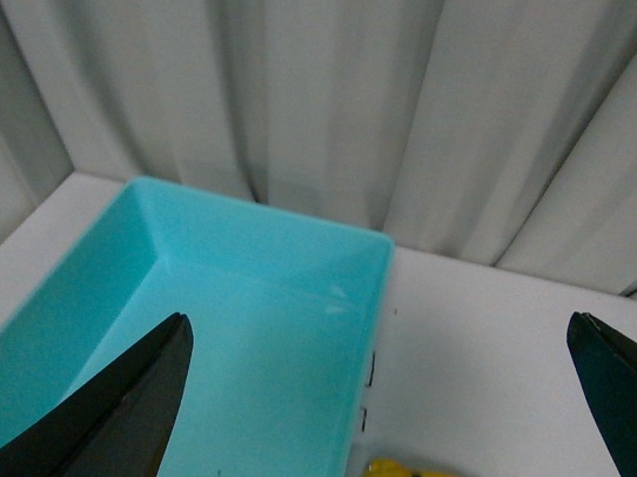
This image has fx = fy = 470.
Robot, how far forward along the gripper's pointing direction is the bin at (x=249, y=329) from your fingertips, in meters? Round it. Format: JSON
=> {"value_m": 0.25}
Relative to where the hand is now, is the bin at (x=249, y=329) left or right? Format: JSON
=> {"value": "left"}
